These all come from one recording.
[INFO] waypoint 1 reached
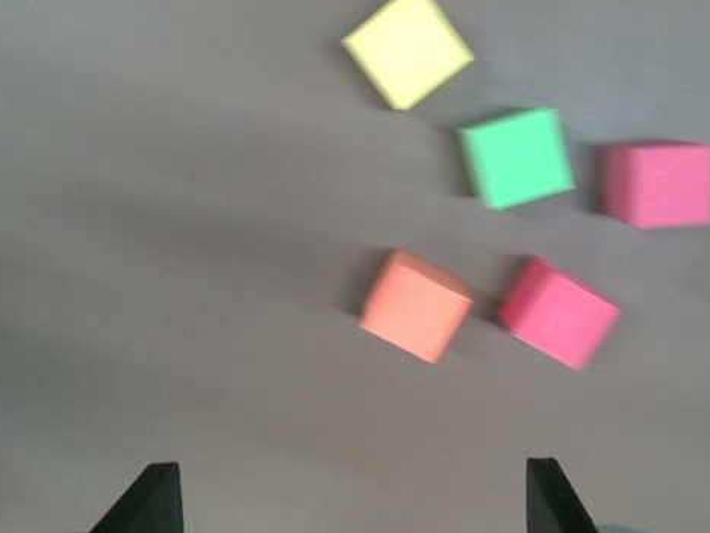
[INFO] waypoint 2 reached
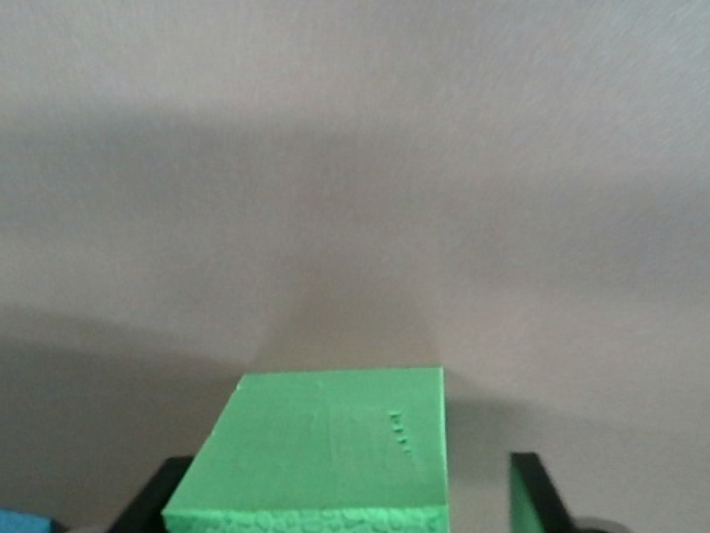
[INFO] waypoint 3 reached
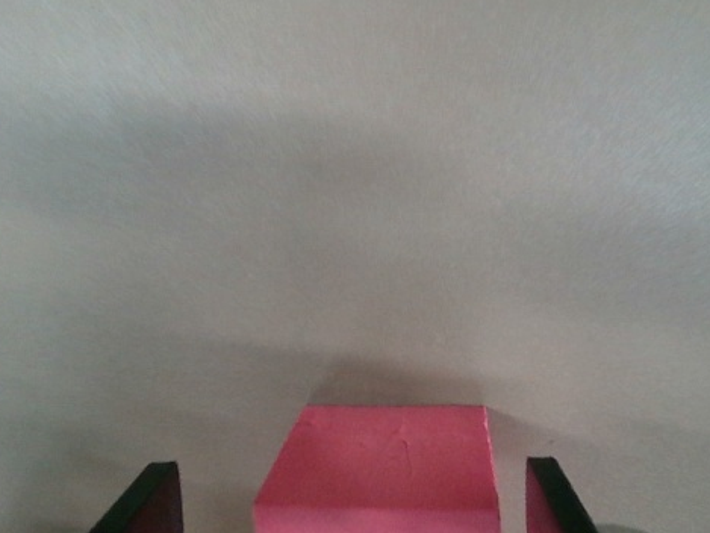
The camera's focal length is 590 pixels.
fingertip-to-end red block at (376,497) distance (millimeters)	26
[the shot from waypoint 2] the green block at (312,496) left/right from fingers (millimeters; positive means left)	+7
